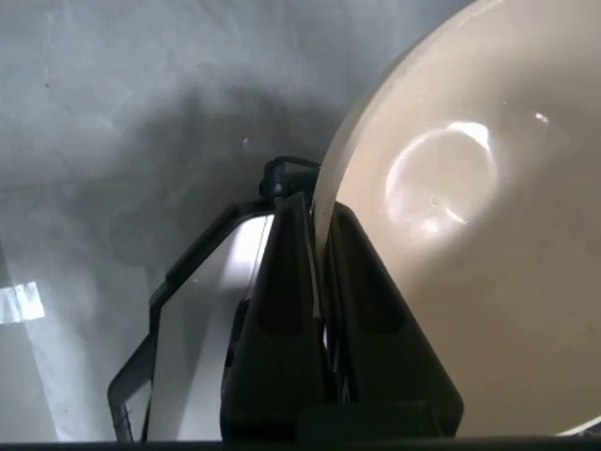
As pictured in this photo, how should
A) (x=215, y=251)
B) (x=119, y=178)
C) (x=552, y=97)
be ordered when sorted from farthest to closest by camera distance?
(x=119, y=178)
(x=215, y=251)
(x=552, y=97)

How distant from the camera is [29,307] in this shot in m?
0.634

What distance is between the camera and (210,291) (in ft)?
1.494

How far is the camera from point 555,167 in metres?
0.167

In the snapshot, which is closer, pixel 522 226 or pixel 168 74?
pixel 522 226

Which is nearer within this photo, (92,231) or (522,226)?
(522,226)

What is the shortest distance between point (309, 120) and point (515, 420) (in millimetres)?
550

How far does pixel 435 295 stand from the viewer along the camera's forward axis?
0.175 meters

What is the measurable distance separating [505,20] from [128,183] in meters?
0.577

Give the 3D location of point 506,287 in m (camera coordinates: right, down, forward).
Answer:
(0.088, 0.026, 0.176)

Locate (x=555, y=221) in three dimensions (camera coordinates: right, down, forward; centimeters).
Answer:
(10.5, -0.2, 17.2)

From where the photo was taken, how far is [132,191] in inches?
24.01

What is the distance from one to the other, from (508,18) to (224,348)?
1.445 ft

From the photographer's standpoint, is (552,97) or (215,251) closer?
(552,97)

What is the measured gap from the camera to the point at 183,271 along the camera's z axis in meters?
0.459

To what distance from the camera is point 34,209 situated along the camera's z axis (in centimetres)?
58.2

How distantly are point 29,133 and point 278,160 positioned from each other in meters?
0.365

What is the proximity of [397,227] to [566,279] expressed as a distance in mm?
74

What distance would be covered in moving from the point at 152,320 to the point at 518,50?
44.3 cm

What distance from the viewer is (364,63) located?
0.639 meters

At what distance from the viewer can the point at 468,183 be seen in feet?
0.561

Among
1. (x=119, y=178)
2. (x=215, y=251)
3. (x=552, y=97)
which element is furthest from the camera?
(x=119, y=178)

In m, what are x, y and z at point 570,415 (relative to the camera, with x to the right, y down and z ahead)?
(0.101, 0.071, 0.155)
